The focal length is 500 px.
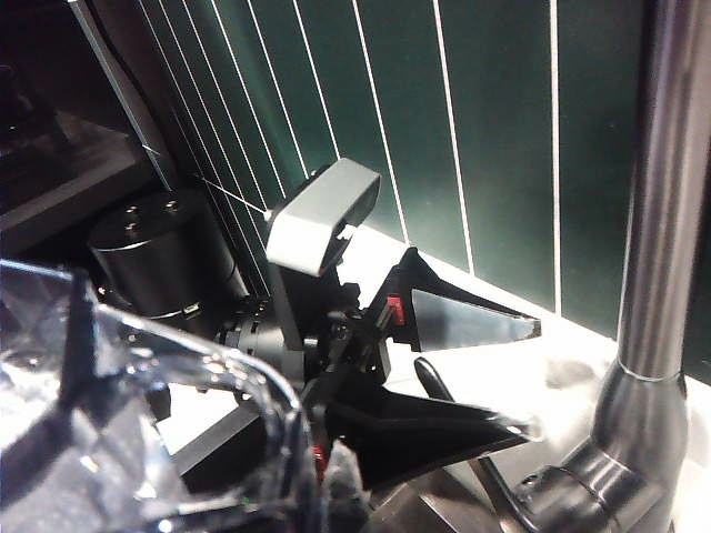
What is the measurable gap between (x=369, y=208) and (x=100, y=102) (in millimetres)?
830

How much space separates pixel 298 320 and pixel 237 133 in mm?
461

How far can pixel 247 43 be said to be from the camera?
0.501m

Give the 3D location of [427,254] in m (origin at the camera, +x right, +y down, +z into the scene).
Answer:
(0.058, -0.009, 0.449)

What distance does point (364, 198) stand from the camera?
0.235 meters

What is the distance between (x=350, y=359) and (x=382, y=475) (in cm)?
6.0

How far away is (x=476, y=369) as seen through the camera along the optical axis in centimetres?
40.3

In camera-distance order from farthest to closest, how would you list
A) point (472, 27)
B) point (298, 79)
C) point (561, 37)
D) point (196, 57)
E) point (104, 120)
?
1. point (104, 120)
2. point (196, 57)
3. point (298, 79)
4. point (472, 27)
5. point (561, 37)

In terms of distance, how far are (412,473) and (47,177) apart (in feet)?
3.060

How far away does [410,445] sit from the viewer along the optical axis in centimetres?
23.0

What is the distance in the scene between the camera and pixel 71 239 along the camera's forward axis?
96.9 centimetres

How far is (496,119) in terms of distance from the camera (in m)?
0.302

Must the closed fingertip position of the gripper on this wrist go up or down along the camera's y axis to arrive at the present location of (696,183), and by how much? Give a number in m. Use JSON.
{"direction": "up", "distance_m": 0.061}

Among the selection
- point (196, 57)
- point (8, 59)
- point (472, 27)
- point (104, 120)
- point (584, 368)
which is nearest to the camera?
point (472, 27)

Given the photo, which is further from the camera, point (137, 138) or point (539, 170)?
point (137, 138)

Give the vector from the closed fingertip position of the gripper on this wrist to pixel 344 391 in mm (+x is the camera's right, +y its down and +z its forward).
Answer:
(1, 19, 130)

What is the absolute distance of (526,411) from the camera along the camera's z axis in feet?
1.188

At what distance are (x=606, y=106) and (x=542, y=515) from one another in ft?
0.618

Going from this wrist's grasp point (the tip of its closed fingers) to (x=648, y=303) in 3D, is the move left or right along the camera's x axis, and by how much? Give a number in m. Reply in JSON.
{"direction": "right", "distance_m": 0.111}

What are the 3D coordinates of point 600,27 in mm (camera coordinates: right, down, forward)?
(106, -106, 225)

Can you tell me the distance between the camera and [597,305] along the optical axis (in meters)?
0.320

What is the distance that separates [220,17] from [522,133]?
1.223ft

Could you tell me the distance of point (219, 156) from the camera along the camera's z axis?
0.759 m

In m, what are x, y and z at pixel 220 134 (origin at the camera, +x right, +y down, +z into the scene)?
(-0.197, -0.182, 0.707)

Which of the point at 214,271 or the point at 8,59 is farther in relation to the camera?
the point at 8,59

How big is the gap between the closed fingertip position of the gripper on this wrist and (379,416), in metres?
0.136

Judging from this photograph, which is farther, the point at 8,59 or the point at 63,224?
the point at 63,224
